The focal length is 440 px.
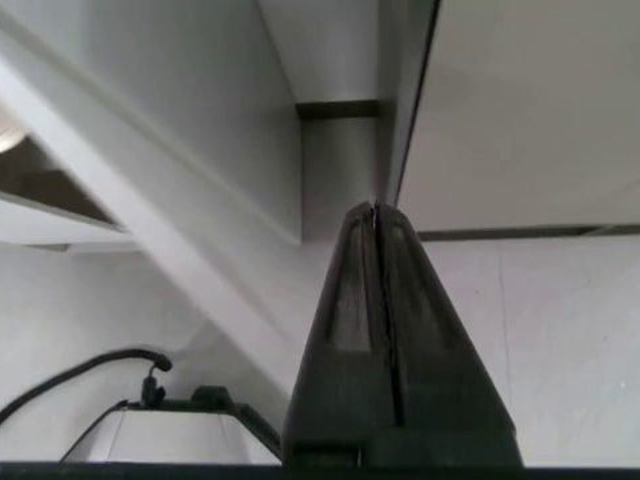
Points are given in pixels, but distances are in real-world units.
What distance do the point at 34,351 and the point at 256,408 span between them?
612 millimetres

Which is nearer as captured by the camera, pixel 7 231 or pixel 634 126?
pixel 634 126

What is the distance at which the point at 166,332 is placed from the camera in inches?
43.52

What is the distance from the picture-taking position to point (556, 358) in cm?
97.8

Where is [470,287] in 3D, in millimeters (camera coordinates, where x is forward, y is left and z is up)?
(1034, -369, -116)

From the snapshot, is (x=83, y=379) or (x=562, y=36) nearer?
(x=562, y=36)

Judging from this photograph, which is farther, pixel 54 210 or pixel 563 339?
pixel 563 339

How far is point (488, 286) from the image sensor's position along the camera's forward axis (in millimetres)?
1029

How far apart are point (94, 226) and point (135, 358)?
457 mm

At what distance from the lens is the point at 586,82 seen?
23.2 centimetres

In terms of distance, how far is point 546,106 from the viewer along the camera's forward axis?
265mm

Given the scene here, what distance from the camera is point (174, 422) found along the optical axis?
32.23 inches

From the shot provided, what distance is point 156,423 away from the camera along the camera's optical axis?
823 millimetres

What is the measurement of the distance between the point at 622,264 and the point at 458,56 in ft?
3.42

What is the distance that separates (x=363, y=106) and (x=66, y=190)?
670mm

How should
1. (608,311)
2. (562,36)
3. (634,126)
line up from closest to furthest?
(562,36)
(634,126)
(608,311)

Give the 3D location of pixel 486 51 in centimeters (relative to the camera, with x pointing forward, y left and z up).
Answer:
(20.0, -8.0, 9.1)

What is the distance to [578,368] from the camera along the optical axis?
38.11 inches

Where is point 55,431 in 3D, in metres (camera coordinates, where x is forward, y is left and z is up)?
(1.096, 0.662, -0.480)

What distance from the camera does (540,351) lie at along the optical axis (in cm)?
98.5

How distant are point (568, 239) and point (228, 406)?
2.819ft

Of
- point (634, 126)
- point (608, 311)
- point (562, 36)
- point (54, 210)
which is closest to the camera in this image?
point (562, 36)

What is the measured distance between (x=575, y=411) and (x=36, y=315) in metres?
1.37
